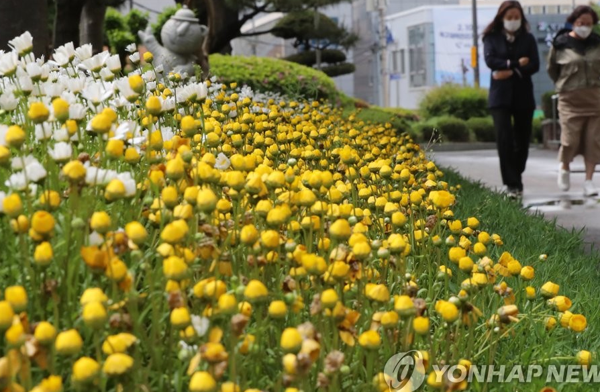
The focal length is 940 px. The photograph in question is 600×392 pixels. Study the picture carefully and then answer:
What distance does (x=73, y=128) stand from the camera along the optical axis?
91.0 inches

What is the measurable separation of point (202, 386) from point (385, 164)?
1.93 meters

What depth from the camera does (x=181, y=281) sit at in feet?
6.05

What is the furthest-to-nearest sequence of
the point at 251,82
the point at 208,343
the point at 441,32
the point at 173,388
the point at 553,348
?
1. the point at 441,32
2. the point at 251,82
3. the point at 553,348
4. the point at 173,388
5. the point at 208,343

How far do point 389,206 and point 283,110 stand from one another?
3845 millimetres

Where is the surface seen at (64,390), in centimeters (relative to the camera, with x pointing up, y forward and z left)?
(-41, 199, 50)

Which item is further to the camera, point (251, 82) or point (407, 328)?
point (251, 82)

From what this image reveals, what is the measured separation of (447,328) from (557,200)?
747 centimetres

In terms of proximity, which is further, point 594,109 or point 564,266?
point 594,109

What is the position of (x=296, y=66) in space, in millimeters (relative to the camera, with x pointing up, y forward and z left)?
(2116, 15392, 60)

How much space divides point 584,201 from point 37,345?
821cm

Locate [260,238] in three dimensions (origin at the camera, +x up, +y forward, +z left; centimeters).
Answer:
(-10, 221, 9)

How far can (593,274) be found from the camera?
14.2ft

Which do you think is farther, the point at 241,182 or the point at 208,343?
the point at 241,182

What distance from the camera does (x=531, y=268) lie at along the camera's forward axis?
2.70 metres

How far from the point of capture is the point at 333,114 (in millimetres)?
8030

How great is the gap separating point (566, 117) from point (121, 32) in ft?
67.3

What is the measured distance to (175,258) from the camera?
1742 mm

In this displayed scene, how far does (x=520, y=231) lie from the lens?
5.35 meters

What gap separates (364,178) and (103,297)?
6.90ft

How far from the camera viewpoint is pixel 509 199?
7157mm

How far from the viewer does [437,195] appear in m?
2.53

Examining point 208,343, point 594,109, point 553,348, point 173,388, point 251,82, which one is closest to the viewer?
point 208,343
